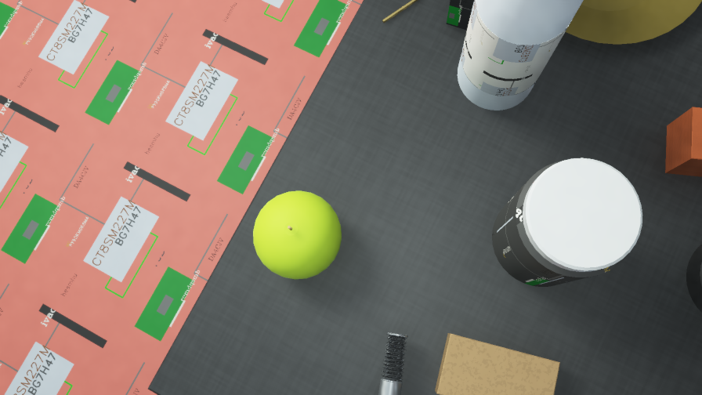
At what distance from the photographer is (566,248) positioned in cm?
45.0

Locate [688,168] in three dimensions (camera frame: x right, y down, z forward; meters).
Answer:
(0.306, -0.027, 0.576)

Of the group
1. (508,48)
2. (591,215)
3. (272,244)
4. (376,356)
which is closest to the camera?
(591,215)

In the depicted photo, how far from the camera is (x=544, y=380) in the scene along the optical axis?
1.789ft

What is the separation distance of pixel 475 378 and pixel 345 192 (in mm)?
209

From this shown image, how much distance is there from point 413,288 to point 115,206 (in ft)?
3.576

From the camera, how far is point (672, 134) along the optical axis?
0.594 metres

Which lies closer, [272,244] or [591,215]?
[591,215]

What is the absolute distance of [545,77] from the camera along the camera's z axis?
2.060ft

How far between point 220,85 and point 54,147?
1.403 ft

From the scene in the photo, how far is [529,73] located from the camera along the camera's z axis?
0.538m

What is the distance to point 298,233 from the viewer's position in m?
0.540

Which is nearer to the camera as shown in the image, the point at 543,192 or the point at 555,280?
the point at 543,192

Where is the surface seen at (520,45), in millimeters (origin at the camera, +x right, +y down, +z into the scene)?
(128, -114, 480)

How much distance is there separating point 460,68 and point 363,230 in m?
0.181

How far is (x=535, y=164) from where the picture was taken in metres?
0.612

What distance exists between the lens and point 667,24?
0.613m
